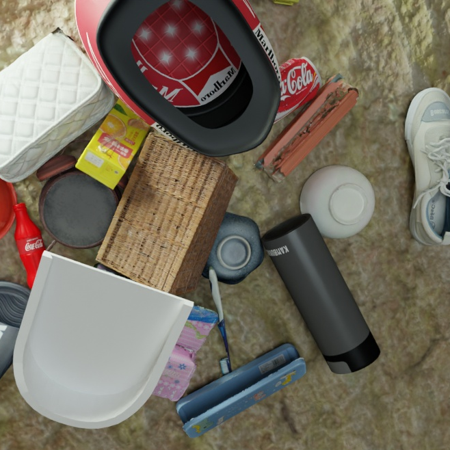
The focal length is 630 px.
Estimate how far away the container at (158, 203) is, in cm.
84.9
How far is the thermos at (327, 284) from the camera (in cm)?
94.3
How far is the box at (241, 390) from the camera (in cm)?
94.8
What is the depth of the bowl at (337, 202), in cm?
94.0
